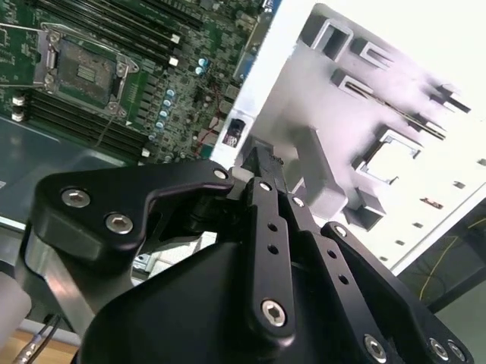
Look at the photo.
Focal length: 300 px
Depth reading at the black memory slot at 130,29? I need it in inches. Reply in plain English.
The camera is 11.9 inches from the black memory slot at 130,29.
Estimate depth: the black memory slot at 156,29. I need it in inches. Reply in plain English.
The black memory slot at 156,29 sits about 11.8 inches away.
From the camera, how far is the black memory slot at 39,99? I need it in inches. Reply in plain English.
Approximately 13.4 inches.
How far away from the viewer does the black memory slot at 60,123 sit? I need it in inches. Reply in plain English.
Maybe 14.0 inches.
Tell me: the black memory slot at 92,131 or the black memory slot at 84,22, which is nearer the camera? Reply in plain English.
Going with the black memory slot at 84,22.
